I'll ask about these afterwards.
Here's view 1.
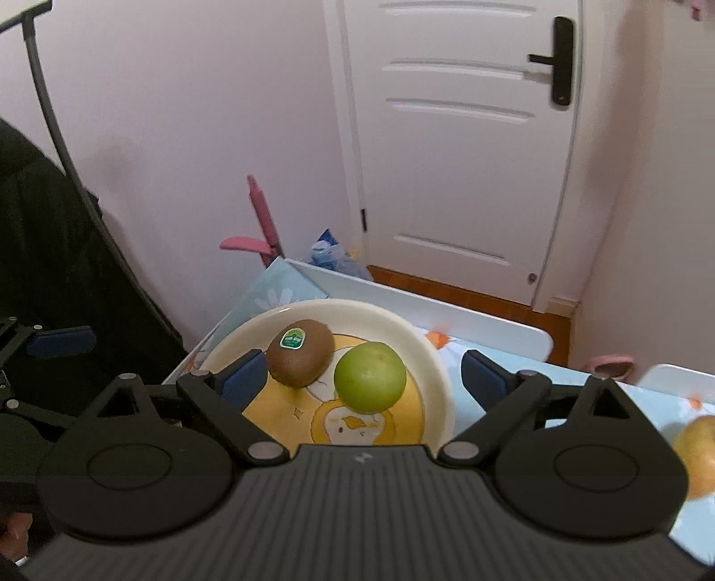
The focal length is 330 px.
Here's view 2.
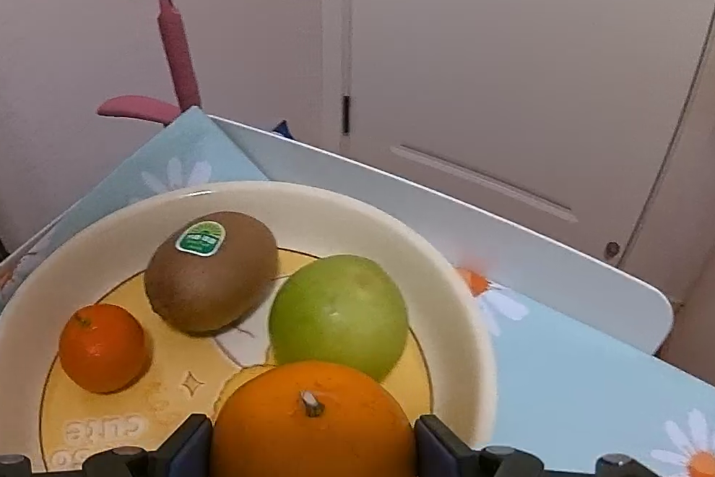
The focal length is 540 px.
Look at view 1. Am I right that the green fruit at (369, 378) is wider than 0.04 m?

Yes.

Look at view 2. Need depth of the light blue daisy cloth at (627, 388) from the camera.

0.213 m.

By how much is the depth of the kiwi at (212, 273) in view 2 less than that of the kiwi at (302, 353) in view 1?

0.035 m.

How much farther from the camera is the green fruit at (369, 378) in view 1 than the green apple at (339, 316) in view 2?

0.033 m.

